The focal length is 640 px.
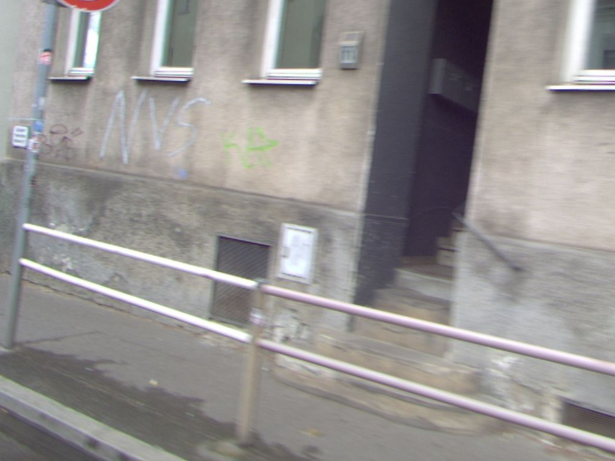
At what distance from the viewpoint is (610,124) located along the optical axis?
3.81 metres

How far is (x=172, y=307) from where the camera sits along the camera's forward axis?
653 centimetres

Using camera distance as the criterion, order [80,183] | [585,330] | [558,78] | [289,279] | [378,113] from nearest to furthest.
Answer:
[585,330] < [558,78] < [378,113] < [289,279] < [80,183]

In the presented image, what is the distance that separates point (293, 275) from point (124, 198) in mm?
2411

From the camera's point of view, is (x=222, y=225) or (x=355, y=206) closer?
(x=355, y=206)

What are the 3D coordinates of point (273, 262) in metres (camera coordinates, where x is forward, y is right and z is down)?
(5.66, -0.27, 0.27)

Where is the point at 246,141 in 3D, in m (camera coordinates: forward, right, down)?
(6.07, -0.54, -0.79)

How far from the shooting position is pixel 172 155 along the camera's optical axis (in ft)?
21.9

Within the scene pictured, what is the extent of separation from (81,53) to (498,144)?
6.23 meters

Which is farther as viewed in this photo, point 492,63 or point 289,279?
point 289,279

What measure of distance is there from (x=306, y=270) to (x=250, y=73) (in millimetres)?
1908

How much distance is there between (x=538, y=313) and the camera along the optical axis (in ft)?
13.3

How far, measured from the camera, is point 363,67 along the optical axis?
5.19 m

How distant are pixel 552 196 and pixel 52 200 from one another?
589 centimetres

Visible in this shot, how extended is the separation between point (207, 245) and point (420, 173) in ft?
6.83

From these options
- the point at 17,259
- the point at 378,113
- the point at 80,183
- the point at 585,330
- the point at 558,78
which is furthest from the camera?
the point at 17,259

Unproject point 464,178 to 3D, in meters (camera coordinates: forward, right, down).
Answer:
(6.74, 1.68, -0.54)

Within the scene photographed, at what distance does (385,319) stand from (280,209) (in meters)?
1.30

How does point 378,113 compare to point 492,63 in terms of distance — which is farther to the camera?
point 378,113

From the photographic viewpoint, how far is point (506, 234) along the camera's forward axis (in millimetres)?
4270

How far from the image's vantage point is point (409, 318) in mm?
5152

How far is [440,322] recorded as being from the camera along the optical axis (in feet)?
16.3

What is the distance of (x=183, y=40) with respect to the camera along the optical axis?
9.87m
